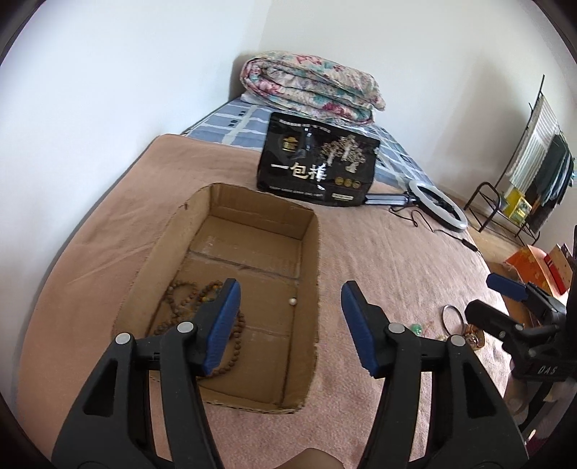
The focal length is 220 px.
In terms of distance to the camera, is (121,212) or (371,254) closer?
(121,212)

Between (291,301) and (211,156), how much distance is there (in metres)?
0.375

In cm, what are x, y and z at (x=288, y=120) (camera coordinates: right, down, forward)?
(-0.1, -19.1, 36.8)

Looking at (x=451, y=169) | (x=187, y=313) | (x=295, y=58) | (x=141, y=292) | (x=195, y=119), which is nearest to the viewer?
(x=141, y=292)

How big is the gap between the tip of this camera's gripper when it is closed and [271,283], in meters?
0.152

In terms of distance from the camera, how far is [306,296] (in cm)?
24.0

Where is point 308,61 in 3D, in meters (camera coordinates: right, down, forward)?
(0.092, -0.786, 0.837)

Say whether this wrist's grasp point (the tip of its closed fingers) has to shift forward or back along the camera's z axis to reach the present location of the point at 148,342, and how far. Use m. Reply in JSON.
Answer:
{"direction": "back", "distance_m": 0.065}

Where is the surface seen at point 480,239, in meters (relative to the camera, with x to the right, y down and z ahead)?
(1.584, 0.103, 1.334)

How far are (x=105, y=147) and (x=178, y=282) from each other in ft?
0.976

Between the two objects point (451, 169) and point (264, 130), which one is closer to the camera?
point (264, 130)

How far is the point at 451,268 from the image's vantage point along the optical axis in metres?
0.402

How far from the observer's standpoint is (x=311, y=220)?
0.314 m

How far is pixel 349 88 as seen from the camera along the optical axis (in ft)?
2.941

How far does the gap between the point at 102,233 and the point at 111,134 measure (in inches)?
7.64

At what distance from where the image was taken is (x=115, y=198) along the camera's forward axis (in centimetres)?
30.4

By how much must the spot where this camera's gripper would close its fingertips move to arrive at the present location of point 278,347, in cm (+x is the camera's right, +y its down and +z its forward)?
(-1.1, 9.6, 8.7)

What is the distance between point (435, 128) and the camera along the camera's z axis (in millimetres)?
1416

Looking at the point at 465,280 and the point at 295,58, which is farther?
the point at 295,58

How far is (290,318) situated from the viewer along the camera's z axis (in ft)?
0.814

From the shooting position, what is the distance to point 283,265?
11.90 inches

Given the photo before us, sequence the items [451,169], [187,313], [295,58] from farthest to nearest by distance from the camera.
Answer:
[451,169], [295,58], [187,313]

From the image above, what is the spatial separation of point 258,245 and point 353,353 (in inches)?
7.79

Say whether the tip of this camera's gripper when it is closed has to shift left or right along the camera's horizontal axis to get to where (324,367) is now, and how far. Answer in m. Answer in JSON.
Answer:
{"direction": "right", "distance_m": 0.040}

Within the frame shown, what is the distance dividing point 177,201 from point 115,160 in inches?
7.00

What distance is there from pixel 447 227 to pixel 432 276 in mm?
265

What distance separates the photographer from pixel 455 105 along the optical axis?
1240 mm
